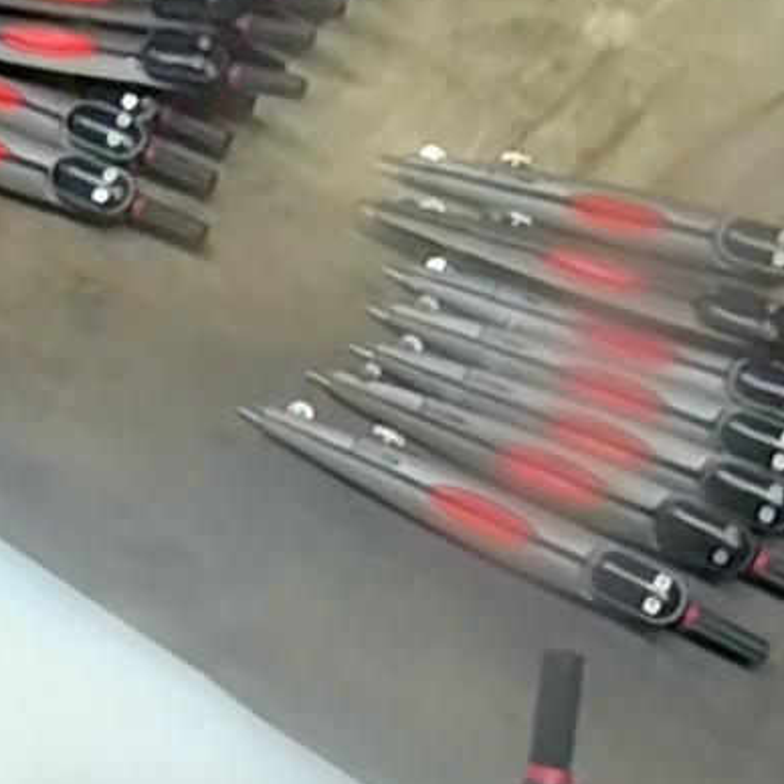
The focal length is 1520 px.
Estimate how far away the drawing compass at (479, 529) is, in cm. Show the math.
Edge pixels: (239, 411), (767, 650)
Actual size ≈ 13.7 cm
Apparent size = sqrt((767 - 239)^2 + (650 - 411)^2) = 580 px
Depth = focal length * actual size / apparent size = 1520 * 13.7 / 580 = 35.9 cm
